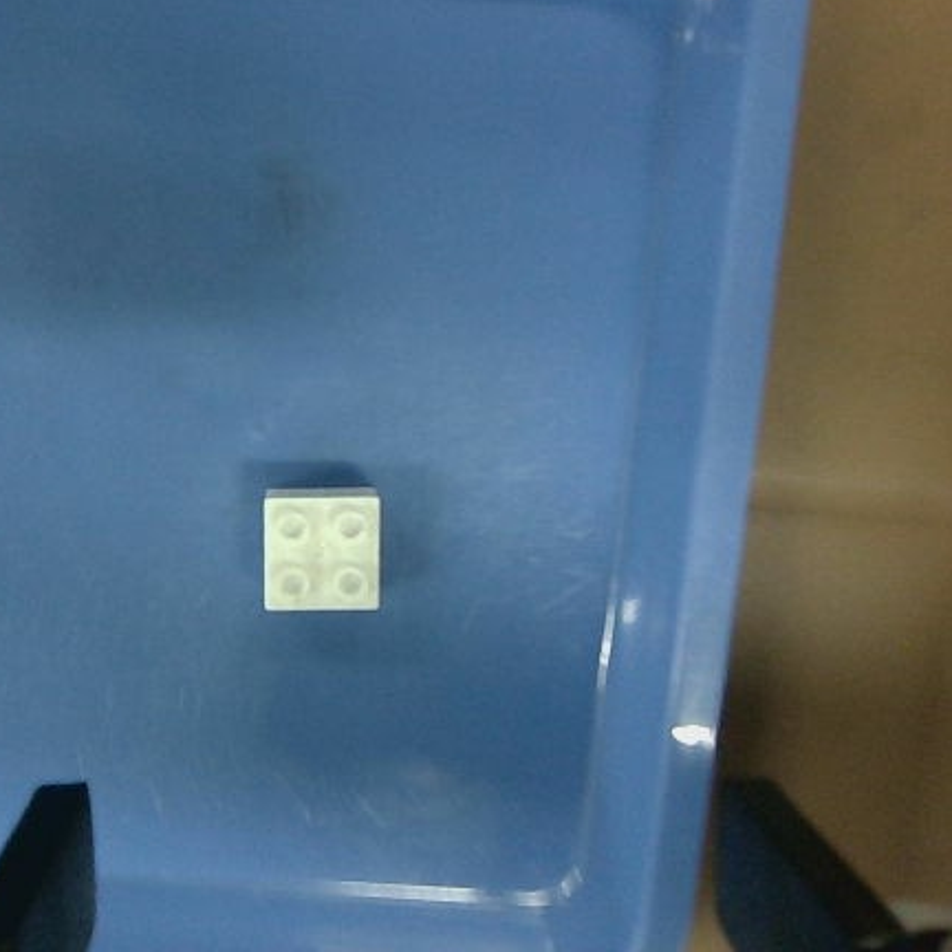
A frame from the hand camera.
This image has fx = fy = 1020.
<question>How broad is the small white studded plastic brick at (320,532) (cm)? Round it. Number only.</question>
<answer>3</answer>
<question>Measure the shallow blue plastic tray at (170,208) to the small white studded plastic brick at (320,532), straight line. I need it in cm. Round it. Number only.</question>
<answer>10</answer>
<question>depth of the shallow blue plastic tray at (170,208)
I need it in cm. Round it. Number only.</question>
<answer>29</answer>
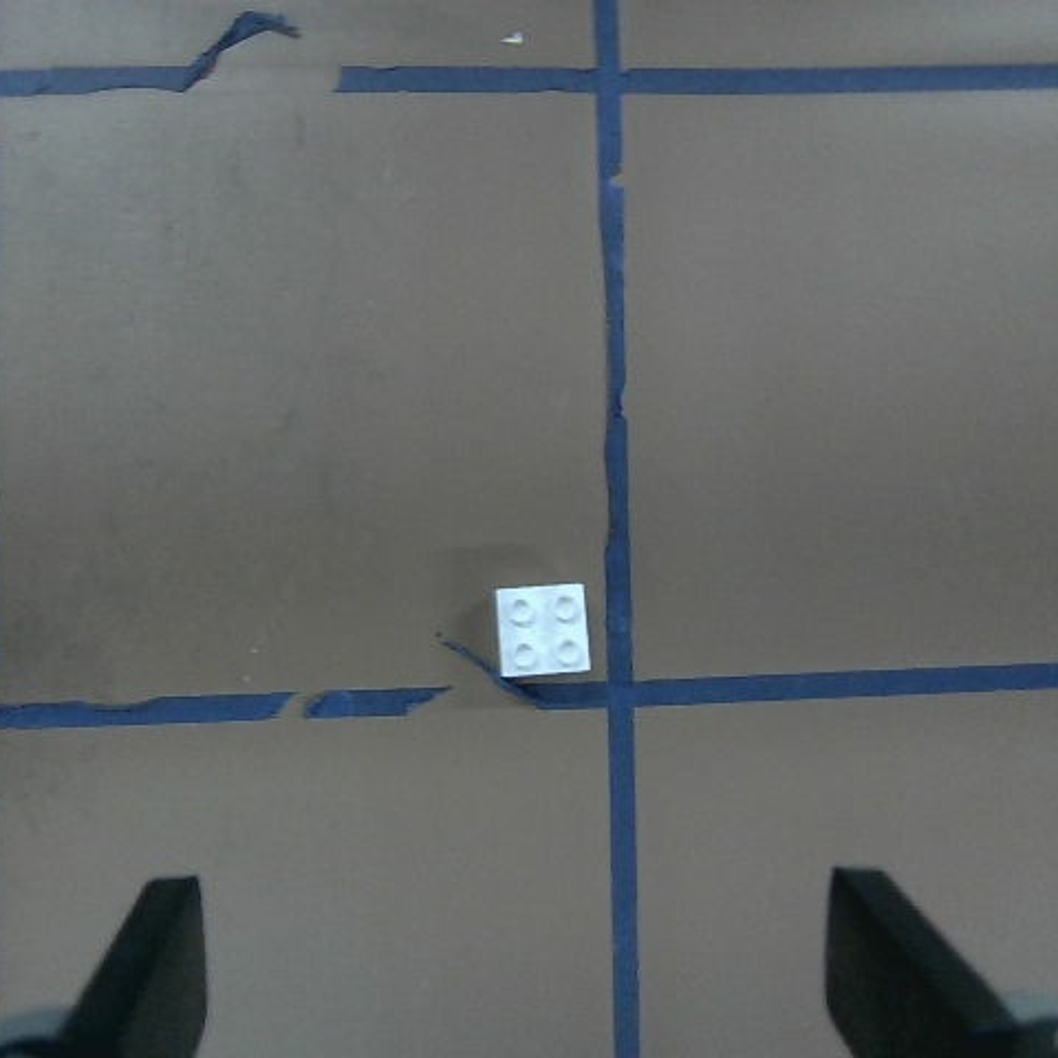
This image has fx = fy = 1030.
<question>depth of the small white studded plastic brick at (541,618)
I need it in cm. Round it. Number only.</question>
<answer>36</answer>
